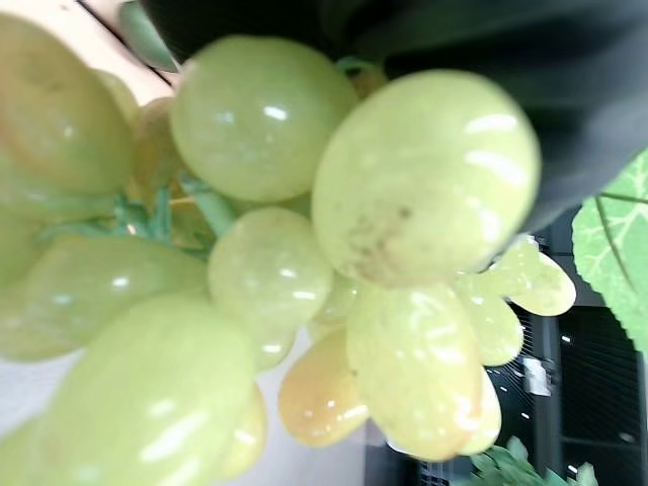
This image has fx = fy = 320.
Need depth of point (442, 374) from the camera. In centimeters, please.

6.8 cm

Need depth of point (168, 271) from the camera. In centimeters, please.

7.2 cm

Need depth of point (608, 170) from the camera. In centimeters, please.

6.1 cm

Need depth of point (182, 183) from the camera. In centimeters, please.

7.4 cm

Need depth of point (186, 89) from the camera. In centimeters, please.

5.8 cm

Need depth of point (74, 332) from the camera. In centimeters, please.

6.5 cm

How distant is point (608, 170) from point (118, 255)? In centimeters, please.

10.1 cm

